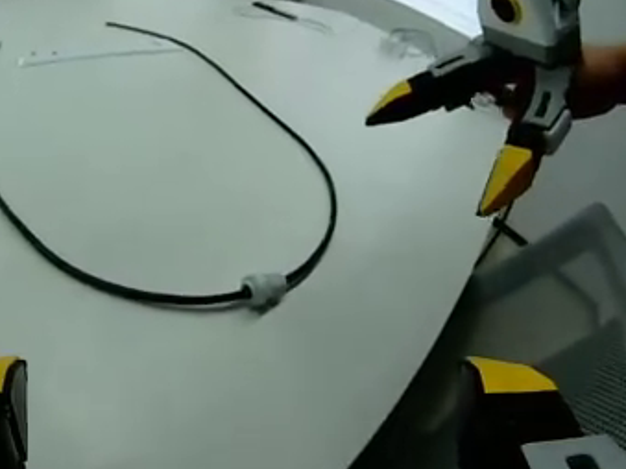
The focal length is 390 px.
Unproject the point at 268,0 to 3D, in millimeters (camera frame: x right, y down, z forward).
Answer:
(-156, -985, 1438)

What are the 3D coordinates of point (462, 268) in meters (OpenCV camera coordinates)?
(0.174, 0.042, 0.428)

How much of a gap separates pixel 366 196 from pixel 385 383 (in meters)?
0.242

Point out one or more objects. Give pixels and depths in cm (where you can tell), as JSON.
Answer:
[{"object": "gland", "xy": [261, 290], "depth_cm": 27.3}, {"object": "mesh chair", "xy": [567, 298]}]

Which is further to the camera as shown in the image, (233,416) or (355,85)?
(355,85)

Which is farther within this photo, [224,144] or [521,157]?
[224,144]

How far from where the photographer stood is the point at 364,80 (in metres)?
0.882

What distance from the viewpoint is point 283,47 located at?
858 millimetres

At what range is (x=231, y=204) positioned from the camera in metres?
0.351

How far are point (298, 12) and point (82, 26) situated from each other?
1071mm

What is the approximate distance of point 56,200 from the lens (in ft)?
0.867

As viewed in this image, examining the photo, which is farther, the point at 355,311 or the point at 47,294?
the point at 355,311

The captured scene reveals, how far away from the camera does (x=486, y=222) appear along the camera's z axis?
548 millimetres

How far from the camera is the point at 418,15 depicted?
229.4 cm

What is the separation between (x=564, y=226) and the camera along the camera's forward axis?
34.1cm

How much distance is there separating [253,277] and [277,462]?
0.432ft

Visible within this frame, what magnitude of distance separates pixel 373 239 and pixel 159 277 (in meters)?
0.223

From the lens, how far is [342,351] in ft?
0.918
